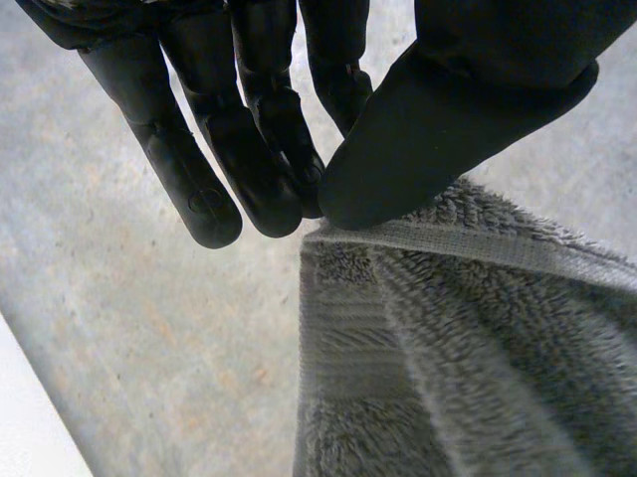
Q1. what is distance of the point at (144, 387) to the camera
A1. 0.704 metres.

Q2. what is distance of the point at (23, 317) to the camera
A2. 0.719 metres.

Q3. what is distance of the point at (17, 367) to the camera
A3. 0.677 metres.

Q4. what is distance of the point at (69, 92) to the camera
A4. 0.824 metres.

